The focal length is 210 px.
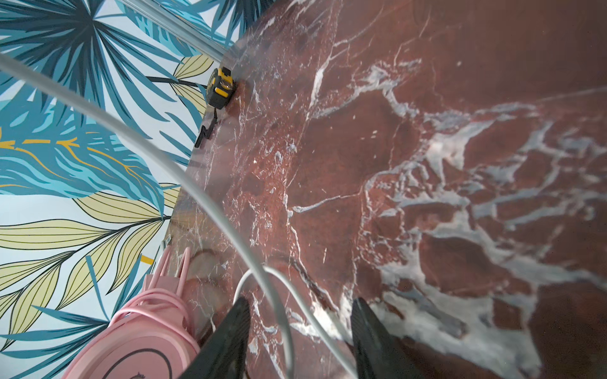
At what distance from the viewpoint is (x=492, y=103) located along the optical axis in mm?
84

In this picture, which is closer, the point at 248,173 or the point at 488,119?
the point at 488,119

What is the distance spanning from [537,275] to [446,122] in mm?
61

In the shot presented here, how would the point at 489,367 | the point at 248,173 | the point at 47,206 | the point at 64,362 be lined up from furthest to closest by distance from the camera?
the point at 64,362, the point at 47,206, the point at 248,173, the point at 489,367

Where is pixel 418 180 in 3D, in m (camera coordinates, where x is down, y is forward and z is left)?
(-0.002, 0.099, -0.056)

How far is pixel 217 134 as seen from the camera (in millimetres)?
401

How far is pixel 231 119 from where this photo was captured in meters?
0.352

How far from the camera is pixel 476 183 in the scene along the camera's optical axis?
0.082 meters

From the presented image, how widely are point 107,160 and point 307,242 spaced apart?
0.609 metres

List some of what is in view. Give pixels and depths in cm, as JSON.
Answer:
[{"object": "pink headphones", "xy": [141, 344], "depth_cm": 18.8}, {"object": "yellow tape measure", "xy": [220, 89], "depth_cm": 36.8}]

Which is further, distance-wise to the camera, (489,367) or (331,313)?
(331,313)

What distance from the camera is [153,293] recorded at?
0.213 metres

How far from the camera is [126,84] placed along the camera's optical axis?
1.698 ft

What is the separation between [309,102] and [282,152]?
0.048 metres

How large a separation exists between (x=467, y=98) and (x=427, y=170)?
0.032m

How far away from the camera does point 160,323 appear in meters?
0.201

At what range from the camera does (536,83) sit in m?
0.076

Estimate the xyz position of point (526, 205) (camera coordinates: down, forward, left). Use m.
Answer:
(0.006, 0.070, -0.075)
